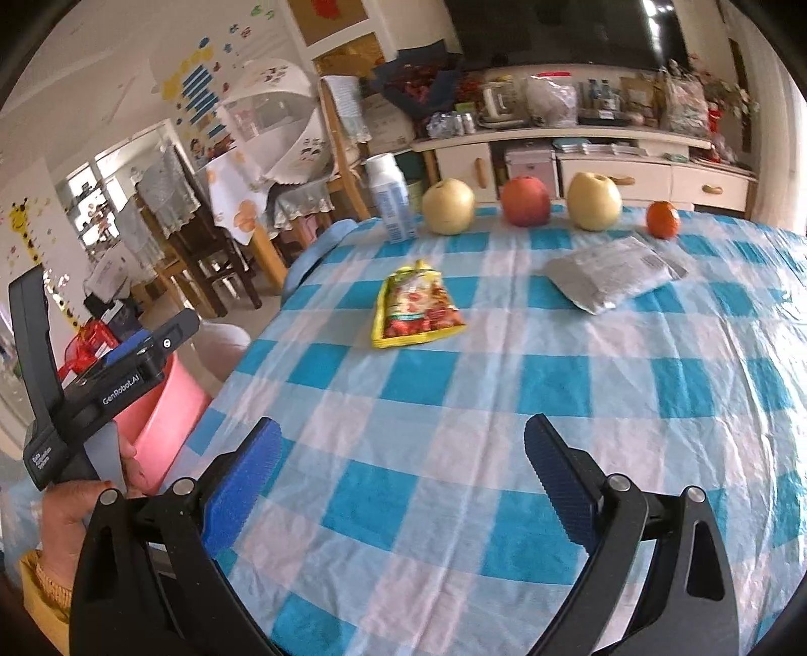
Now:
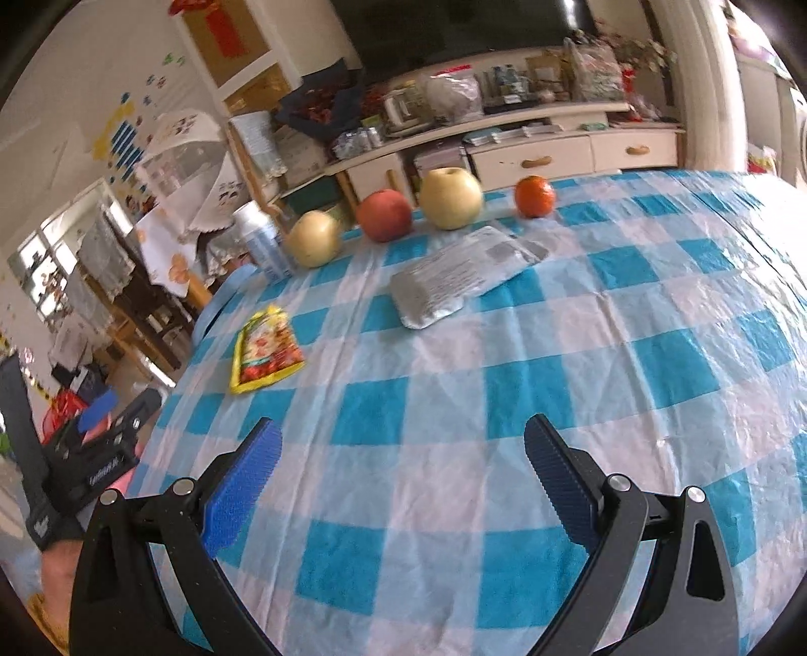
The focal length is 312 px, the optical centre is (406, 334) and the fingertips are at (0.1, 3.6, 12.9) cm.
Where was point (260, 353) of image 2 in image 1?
[412, 308]
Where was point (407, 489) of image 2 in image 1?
[603, 457]
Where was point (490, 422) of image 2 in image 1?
[661, 404]
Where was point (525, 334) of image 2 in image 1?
[675, 337]
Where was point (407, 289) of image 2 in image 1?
[571, 276]
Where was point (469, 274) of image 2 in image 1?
[632, 276]
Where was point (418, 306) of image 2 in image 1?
[588, 294]
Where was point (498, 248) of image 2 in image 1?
[650, 259]
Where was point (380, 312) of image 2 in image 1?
[543, 292]
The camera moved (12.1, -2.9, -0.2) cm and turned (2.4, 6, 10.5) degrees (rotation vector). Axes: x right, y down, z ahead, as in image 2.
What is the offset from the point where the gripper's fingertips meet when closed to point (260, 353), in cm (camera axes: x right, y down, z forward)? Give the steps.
In image 1: (412, 308)
Lens distortion: too large to triangulate
Estimated depth: about 29.5 cm
Right of the camera: about -15.0 cm
Down from the camera: about 2.0 cm
From the fingertips = (right, down, depth) - fingertips = (-15.0, 2.0, 29.5) - (0.1, 3.6, 12.9) = (-15.1, -1.6, 16.6) cm
Between the fingers? no
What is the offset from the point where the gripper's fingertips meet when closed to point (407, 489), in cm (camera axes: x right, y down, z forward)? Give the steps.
In image 1: (603, 457)
Lens distortion: too large to triangulate
Estimated depth: about 17.0 cm
Right of the camera: about 0.1 cm
Down from the camera: about 9.3 cm
From the fingertips = (right, down, depth) - fingertips = (0.1, 9.3, 17.0) - (0.1, 3.6, 12.9) = (0.0, 5.7, 4.1) cm
Between the fingers? no
